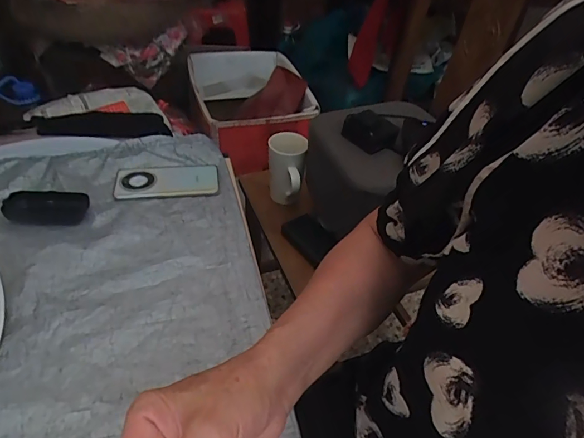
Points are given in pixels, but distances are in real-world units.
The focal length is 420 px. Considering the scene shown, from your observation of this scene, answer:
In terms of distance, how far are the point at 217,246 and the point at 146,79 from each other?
95.1cm

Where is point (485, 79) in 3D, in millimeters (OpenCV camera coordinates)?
(140, -101, 302)

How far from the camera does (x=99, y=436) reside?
0.394 metres

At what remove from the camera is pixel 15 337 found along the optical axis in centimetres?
46.0

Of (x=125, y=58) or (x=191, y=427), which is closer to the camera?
(x=191, y=427)

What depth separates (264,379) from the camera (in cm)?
27.0

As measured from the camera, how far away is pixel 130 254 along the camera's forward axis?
1.844 feet

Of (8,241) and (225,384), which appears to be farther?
(8,241)

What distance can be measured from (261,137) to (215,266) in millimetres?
903

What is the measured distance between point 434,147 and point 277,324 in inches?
7.69

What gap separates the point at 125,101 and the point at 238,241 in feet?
2.361

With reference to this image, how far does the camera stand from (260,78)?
1849 mm

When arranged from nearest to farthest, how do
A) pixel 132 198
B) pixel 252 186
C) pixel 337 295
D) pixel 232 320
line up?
1. pixel 337 295
2. pixel 232 320
3. pixel 132 198
4. pixel 252 186

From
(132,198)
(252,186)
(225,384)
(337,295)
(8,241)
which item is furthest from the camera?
(252,186)

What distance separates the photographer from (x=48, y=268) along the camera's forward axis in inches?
20.86

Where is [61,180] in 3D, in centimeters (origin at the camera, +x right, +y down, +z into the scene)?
(-35.2, -5.9, 63.8)

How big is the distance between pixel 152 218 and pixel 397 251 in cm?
36.8

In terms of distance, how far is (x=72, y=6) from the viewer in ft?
3.857

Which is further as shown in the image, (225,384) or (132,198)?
(132,198)

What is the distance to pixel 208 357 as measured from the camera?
0.467 m

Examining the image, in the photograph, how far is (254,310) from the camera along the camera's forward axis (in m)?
0.512

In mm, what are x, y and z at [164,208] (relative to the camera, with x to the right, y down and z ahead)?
(-194, -16, 635)

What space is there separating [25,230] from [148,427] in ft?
1.445
